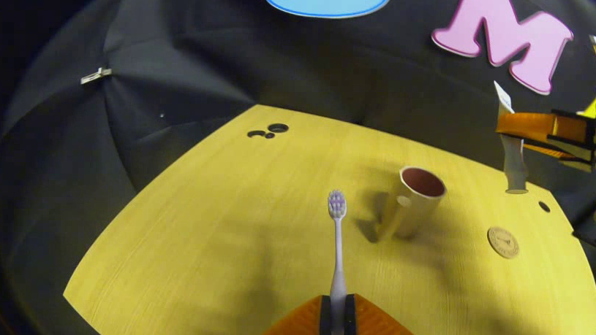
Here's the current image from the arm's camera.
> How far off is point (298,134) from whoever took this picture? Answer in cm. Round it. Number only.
56
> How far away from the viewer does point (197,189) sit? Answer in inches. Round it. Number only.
15
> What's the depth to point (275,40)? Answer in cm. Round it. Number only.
50
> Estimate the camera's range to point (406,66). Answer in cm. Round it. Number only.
45
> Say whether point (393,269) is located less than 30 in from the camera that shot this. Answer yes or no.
yes
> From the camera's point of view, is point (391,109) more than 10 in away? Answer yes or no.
yes
